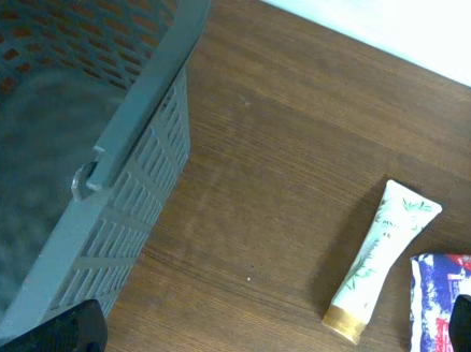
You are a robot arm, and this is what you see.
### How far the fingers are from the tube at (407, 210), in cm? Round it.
about 40 cm

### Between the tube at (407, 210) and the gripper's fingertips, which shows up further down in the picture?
the gripper's fingertips

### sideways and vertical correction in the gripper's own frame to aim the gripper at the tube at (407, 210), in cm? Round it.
16 cm right, 15 cm down

